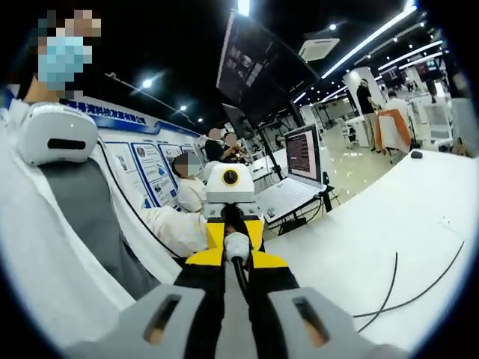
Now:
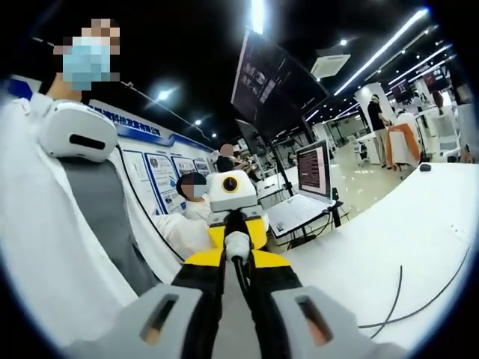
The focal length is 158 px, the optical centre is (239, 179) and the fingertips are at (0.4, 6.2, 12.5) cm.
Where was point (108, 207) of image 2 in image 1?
[94, 208]
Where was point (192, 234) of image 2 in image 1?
[183, 227]
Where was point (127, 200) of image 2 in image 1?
[113, 197]
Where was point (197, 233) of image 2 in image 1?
[188, 226]
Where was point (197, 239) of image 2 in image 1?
[189, 232]
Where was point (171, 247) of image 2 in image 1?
[162, 243]
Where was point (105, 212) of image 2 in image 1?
[91, 214]
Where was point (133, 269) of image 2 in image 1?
[127, 269]
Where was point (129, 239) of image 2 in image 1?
[120, 238]
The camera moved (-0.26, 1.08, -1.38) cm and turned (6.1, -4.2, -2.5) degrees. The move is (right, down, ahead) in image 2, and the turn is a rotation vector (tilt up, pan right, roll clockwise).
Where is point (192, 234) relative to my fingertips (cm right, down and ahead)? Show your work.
In image 1: (183, 227)
Lens distortion: small
With the camera's turn undone = (183, 227) rotated by (-6.1, 4.2, 2.5) degrees = (191, 242)
Disparity in y = 242 - 234 = 8 px, too small to triangulate
Estimated depth ≈ 33.0 cm
Right of the camera ≈ -10.5 cm
Down from the camera ≈ 12.4 cm
Offset = (right, down, depth) - fingertips = (-10.5, 12.4, 33.0) - (0.4, 6.2, 12.5) = (-10.9, 6.2, 20.5) cm
Is that point where the fingertips would close? no
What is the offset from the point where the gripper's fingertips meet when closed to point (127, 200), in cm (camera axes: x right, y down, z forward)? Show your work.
In image 1: (113, 197)
Lens distortion: too large to triangulate
Estimated depth ≈ 24.9 cm
Right of the camera ≈ -21.6 cm
Down from the camera ≈ 4.0 cm
Offset = (right, down, depth) - fingertips = (-21.6, 4.0, 24.9) - (0.4, 6.2, 12.5) = (-22.0, -2.2, 12.4) cm
Is that point where the fingertips would close? no
